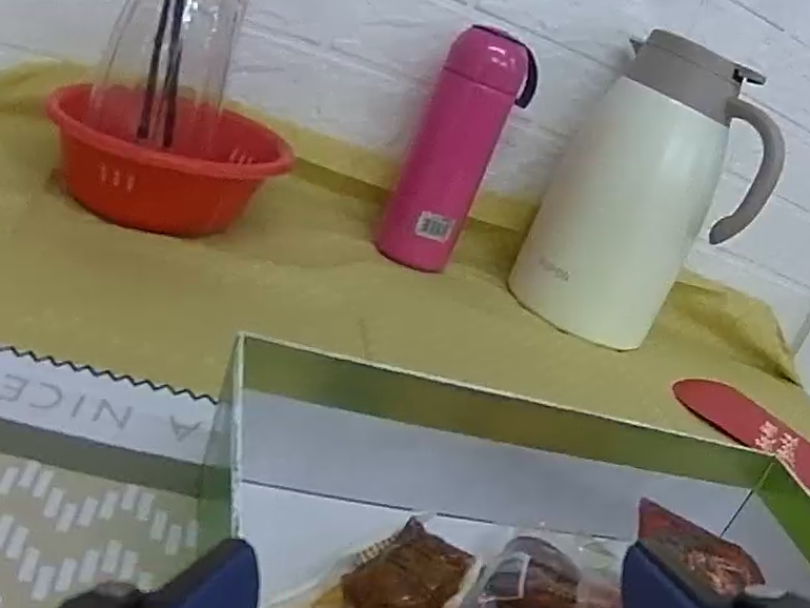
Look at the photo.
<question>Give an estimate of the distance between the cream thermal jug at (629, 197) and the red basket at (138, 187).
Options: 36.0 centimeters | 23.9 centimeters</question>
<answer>36.0 centimeters</answer>
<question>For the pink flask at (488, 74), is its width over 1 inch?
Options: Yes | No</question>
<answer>Yes</answer>
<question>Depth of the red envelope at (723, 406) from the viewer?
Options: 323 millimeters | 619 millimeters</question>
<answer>619 millimeters</answer>
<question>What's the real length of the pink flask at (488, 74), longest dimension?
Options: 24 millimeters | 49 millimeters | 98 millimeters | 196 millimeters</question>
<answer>196 millimeters</answer>
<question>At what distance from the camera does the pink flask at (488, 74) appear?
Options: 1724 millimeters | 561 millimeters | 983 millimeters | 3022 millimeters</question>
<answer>561 millimeters</answer>
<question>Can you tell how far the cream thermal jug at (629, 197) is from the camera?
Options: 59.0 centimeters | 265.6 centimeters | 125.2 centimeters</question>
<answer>59.0 centimeters</answer>
